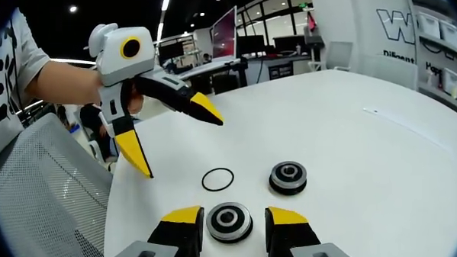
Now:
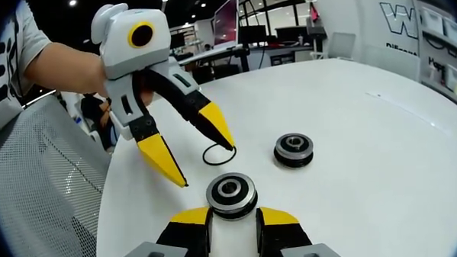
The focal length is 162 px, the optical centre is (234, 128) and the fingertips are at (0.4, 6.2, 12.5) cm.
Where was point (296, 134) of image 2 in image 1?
[290, 162]
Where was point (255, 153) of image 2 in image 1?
[252, 180]
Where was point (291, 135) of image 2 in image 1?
[286, 163]
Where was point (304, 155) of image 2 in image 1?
[298, 184]
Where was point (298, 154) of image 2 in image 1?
[292, 183]
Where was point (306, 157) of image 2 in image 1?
[300, 185]
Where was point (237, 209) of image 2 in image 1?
[234, 236]
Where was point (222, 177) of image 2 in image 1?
[220, 206]
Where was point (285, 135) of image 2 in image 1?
[280, 163]
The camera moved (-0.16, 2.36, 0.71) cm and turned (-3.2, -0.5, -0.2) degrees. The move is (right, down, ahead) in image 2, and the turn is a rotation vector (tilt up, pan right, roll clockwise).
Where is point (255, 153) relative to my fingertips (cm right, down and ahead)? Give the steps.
In image 1: (252, 180)
Lens distortion: too large to triangulate
Depth: about 19.1 cm
Right of the camera = (x - centre x) * depth / focal length = (255 - 234) * 19.1 / 162 = 2.5 cm
Down from the camera = (y - centre y) * depth / focal length = (153 - 128) * 19.1 / 162 = 2.9 cm
From the fingertips = (right, down, depth) - fingertips = (2.5, 2.9, 19.1) - (0.4, 6.2, 12.5) = (2.1, -3.3, 6.6) cm
If I closed now, would that point be between the fingertips? no
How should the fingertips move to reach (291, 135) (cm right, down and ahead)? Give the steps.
In image 1: (286, 163)
Lens distortion: too large to triangulate
Depth: about 17.9 cm
Right of the camera: about 6.7 cm
Down from the camera: about 0.8 cm
From the fingertips = (right, down, depth) - fingertips = (6.7, 0.8, 17.9) - (0.4, 6.2, 12.5) = (6.3, -5.4, 5.4) cm
If I closed now, would that point be between the fingertips? no
